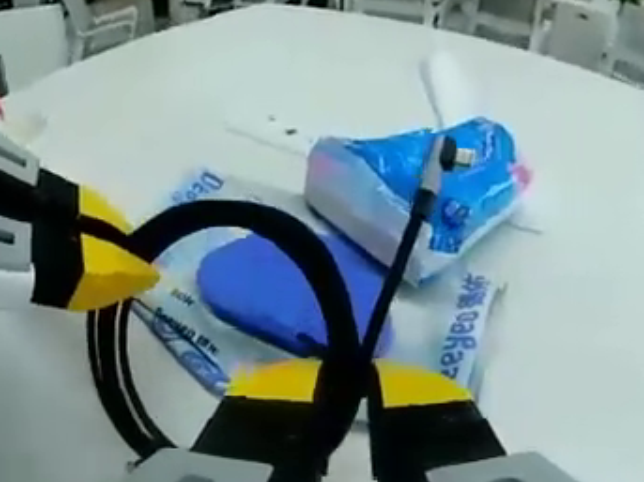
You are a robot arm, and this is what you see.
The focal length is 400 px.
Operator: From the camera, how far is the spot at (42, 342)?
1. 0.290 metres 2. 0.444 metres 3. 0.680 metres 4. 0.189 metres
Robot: 4
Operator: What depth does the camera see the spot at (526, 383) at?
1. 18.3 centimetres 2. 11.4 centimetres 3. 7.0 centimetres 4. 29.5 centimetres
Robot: 1
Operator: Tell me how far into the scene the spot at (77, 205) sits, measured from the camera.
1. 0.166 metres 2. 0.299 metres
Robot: 1
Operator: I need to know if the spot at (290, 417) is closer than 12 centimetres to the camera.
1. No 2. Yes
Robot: 2
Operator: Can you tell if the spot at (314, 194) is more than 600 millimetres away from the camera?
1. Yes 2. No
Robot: 2
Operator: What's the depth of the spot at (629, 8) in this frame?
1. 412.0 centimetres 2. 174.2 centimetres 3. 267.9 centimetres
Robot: 2
